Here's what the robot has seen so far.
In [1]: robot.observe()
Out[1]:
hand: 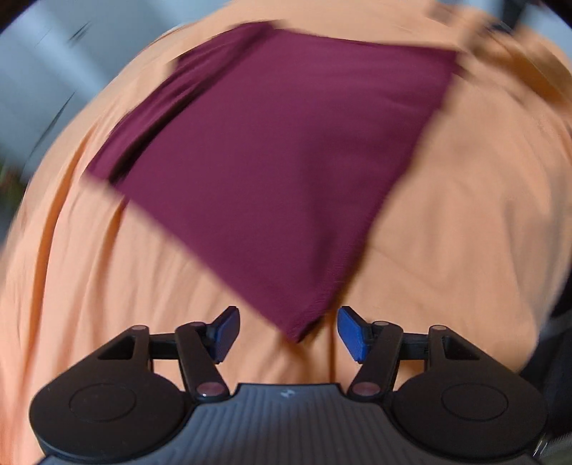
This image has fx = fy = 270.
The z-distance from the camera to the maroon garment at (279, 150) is 0.26 meters.
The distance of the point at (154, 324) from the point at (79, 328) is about 0.16 meters.
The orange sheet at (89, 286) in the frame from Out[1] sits 0.29 meters from the camera.
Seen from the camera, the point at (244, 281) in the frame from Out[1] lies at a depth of 0.22 meters.
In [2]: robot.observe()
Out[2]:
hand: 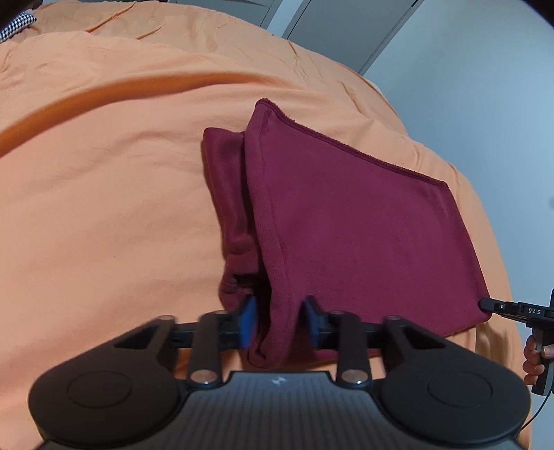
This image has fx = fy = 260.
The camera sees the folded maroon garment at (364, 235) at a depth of 0.23 meters.
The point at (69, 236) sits 0.15 meters from the camera.
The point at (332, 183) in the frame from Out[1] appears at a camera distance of 0.23 meters.
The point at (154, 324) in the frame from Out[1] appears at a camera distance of 0.24 meters.
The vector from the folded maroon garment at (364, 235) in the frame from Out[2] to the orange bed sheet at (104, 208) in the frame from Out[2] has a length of 0.22 meters.
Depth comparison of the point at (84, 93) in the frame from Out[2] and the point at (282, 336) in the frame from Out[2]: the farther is the point at (84, 93) in the frame from Out[2].
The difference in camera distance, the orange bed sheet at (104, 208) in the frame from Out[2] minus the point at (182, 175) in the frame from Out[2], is -0.05 meters.
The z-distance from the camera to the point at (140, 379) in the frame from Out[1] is 0.06 meters.
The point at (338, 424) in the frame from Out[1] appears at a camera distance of 0.05 meters.
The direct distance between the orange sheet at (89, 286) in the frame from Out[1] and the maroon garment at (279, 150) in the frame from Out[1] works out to 0.31 meters.
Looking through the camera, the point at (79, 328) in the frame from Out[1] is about 0.27 meters away.
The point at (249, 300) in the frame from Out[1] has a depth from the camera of 0.22 meters.
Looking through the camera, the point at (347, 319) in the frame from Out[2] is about 0.10 meters away.
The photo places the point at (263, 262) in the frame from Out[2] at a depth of 0.17 meters.
